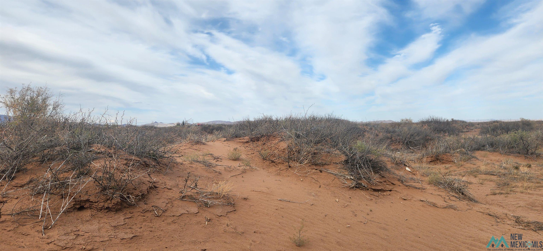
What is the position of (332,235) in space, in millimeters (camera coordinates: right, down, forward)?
(975, 1758, 3543)

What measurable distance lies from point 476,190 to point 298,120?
21.7 feet

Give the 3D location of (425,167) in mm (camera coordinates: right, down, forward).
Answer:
(5913, 1613, 8484)

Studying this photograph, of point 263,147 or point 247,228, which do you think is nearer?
point 247,228

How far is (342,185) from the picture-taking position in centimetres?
561

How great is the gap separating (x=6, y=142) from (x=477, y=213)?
29.0ft

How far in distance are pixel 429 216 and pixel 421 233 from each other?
959mm

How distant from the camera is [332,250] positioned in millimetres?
3152

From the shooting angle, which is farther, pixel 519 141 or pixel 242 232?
pixel 519 141

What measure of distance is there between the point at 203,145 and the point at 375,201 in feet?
23.4

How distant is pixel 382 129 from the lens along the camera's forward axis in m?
17.1

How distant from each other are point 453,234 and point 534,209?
111 inches

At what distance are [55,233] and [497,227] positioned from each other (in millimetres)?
6971

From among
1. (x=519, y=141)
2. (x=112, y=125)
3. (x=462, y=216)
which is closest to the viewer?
(x=462, y=216)

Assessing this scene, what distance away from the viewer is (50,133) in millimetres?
4402

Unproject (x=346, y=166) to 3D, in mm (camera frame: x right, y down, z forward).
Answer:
(2055, 1129, 6090)

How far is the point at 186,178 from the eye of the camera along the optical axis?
187 inches

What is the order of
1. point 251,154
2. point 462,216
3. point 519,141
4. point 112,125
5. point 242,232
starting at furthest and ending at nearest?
point 519,141 → point 251,154 → point 112,125 → point 462,216 → point 242,232

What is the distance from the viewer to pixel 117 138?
5039 millimetres

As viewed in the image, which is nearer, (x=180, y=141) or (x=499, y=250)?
(x=499, y=250)

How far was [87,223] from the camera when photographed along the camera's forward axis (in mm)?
2789

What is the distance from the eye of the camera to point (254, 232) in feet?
10.8

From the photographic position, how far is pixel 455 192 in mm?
5793
